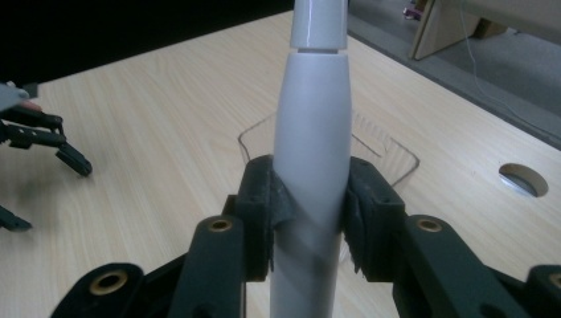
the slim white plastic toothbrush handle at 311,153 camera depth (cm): 8.3
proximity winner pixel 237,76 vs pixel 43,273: pixel 43,273
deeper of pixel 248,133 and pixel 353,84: pixel 353,84
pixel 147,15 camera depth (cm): 57.9
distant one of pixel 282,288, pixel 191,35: pixel 191,35
